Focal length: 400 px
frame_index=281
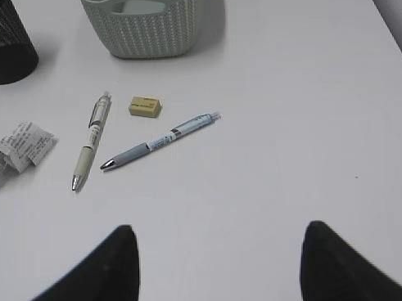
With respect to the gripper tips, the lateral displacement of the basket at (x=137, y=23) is 3.6 in left.
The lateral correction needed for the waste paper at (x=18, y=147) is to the left.
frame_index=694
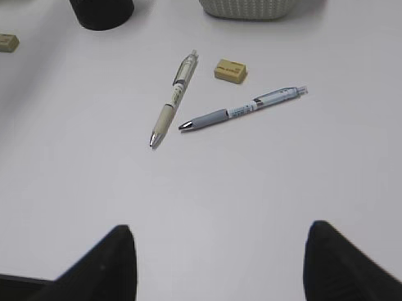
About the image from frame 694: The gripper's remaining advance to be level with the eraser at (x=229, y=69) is 14.0 in.
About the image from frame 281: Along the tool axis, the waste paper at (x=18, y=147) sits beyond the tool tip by 11.3 in.
